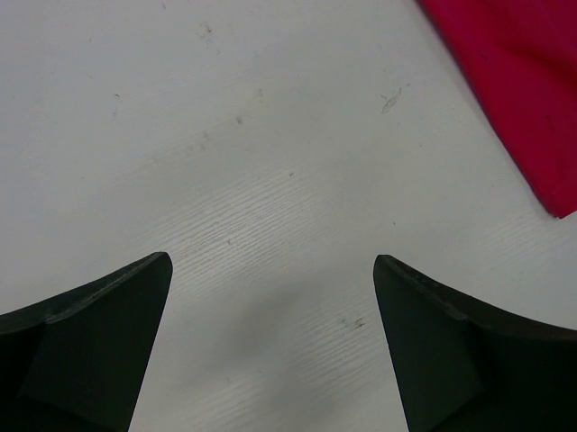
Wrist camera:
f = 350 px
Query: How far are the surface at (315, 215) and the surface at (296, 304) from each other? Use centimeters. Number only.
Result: 7.1
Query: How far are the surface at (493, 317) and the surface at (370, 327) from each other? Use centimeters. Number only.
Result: 20.1
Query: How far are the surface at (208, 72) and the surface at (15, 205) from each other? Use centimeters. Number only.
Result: 18.5
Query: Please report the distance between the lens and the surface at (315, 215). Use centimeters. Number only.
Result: 28.2
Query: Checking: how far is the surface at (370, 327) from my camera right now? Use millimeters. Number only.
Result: 274
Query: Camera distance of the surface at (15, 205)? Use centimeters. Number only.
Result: 27.1
